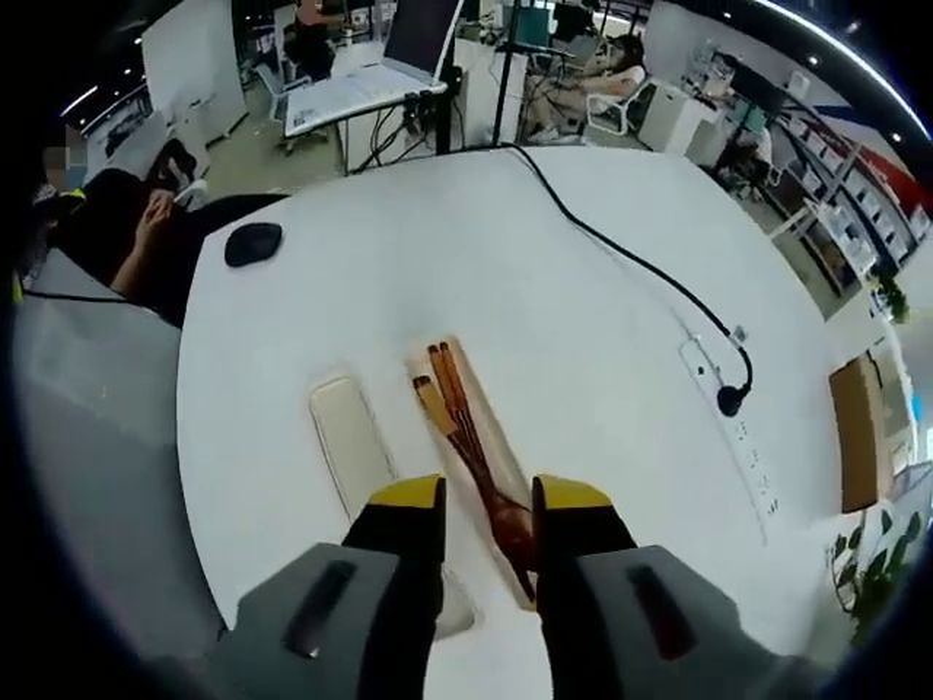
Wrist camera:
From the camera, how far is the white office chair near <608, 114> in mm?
1683 millimetres

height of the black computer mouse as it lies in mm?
32 millimetres

